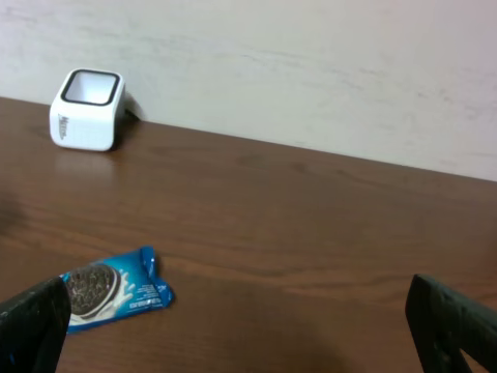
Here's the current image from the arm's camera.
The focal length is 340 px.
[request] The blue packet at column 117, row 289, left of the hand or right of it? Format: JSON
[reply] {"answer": "left"}
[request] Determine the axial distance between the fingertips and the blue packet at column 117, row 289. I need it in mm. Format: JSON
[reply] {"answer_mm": 127}
